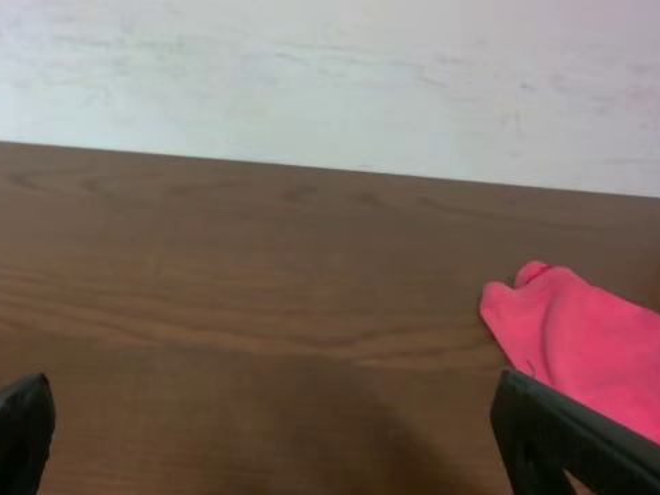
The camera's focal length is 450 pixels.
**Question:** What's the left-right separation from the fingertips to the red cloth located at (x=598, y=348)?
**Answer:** The sideways correction needed to align the end effector with the red cloth is 24.5 cm to the right.

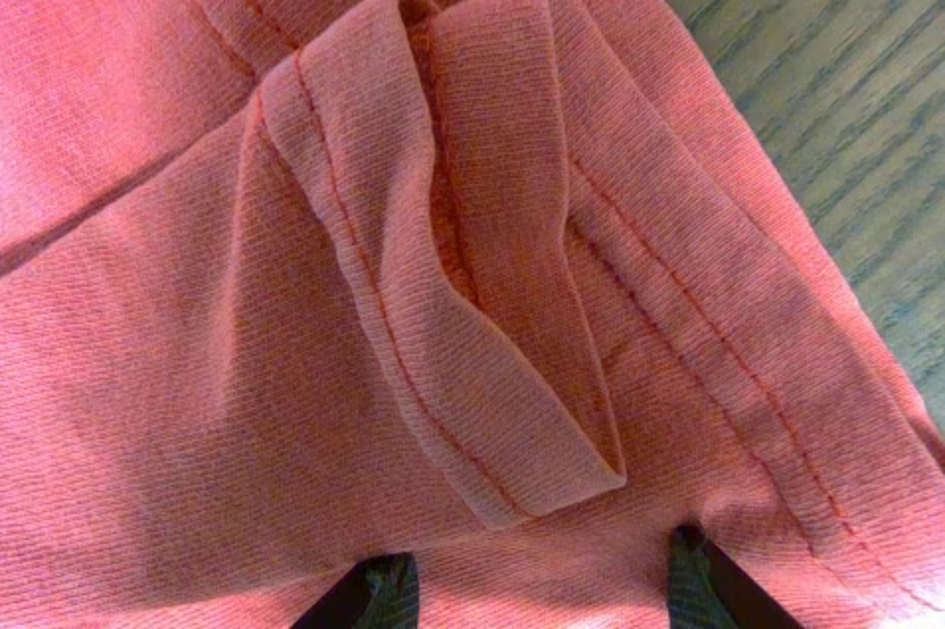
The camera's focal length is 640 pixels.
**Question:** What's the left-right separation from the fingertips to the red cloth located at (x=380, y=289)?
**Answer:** The sideways correction needed to align the end effector with the red cloth is 2.1 cm to the left.

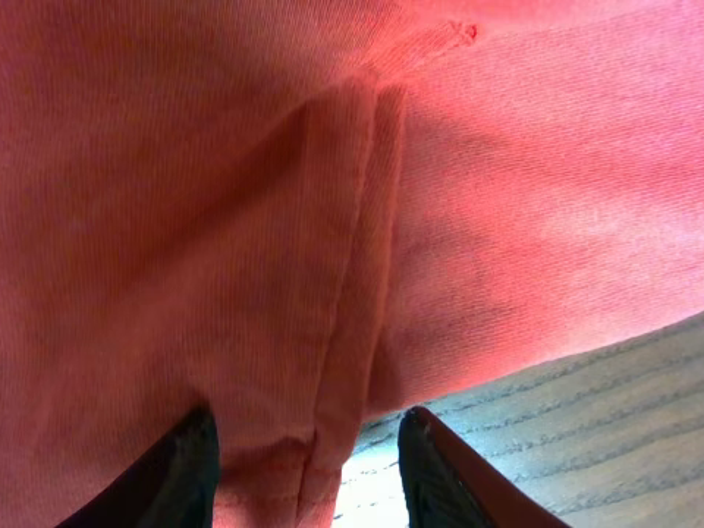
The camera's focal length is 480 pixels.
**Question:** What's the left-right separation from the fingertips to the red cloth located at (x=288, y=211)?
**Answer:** The sideways correction needed to align the end effector with the red cloth is 0.4 cm to the left.

